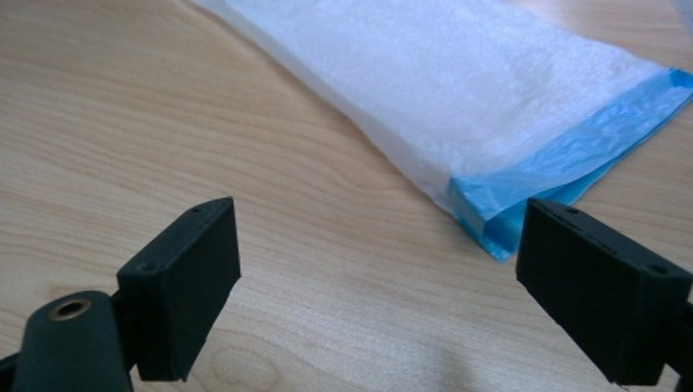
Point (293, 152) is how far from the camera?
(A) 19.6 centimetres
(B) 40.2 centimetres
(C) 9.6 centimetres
(A)
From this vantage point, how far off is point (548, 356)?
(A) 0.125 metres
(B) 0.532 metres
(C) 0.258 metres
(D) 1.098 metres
(A)
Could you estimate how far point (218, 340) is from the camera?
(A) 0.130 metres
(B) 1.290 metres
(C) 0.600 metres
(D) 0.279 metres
(A)
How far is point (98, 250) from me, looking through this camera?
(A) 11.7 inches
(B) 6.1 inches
(B)
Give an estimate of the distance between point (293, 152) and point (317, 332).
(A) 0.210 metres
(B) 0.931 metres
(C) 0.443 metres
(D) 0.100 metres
(D)
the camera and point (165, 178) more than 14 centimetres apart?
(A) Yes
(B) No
(A)
